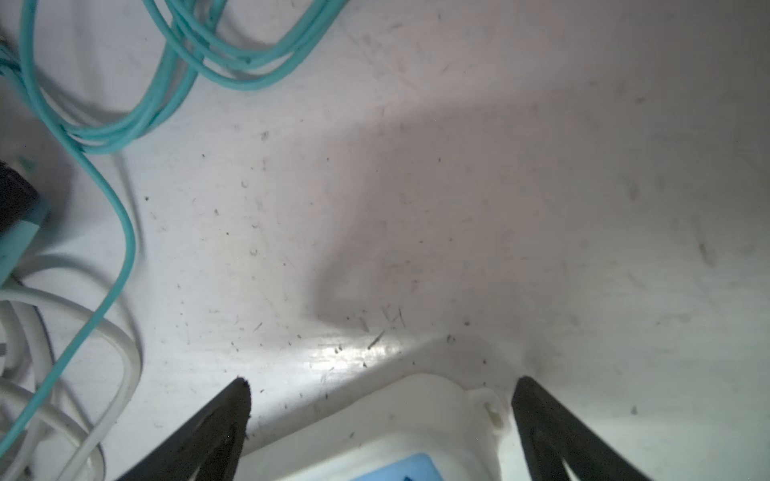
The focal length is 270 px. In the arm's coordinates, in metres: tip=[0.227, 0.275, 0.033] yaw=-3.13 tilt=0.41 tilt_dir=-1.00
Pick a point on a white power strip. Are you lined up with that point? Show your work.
White power strip: pixel (416, 420)
Going straight down, the gripper lands at: (393, 353)
Offset right in the image ≈ 0.013 m
Offset up in the image ≈ -0.007 m
Image right, in the arm's axes = (cos(yaw), sin(yaw)) = (cos(-3.13), sin(-3.13)) = (-1.000, -0.012)
Image up, in the arm's axes = (-sin(yaw), cos(yaw)) = (0.012, -1.000)
Move = offset right * image right + offset up * image up = 0.013 * (-1.000, -0.012) + (-0.007) * (0.012, -1.000) = (-0.013, 0.007) m
Target = tip + move = (0.227, 0.275) + (-0.013, 0.007) = (0.214, 0.282) m
Distance to move = sqrt((-0.013)^2 + 0.007^2) = 0.015 m
Lined up (within 0.02 m)? 0.015 < 0.02, so yes
